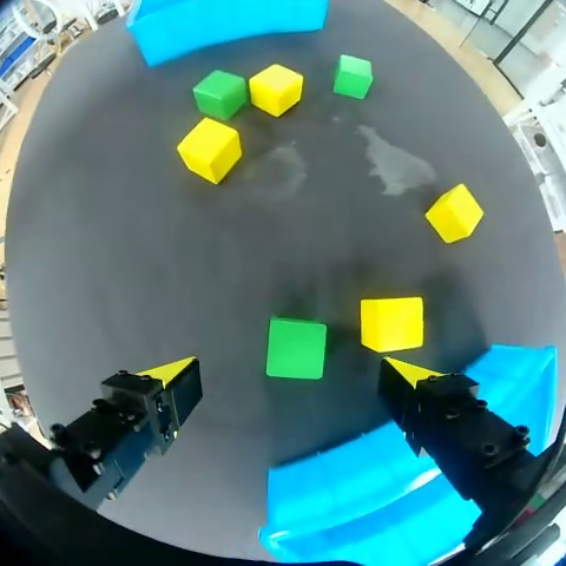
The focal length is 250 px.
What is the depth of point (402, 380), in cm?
8.5
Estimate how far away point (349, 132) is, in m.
0.172
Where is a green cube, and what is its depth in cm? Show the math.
Position in the image: (297, 349)
Endpoints: (266, 346), (324, 351)
Apparent size = sqrt((324 - 266)^2 + (351 - 346)^2) = 58 px
True size: about 2.9 cm
Depth = focal length * true size / apparent size = 250 * 2.9 / 58 = 12.5 cm
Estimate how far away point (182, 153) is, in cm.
13.7
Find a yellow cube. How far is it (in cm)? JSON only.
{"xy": [392, 324], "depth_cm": 12.8}
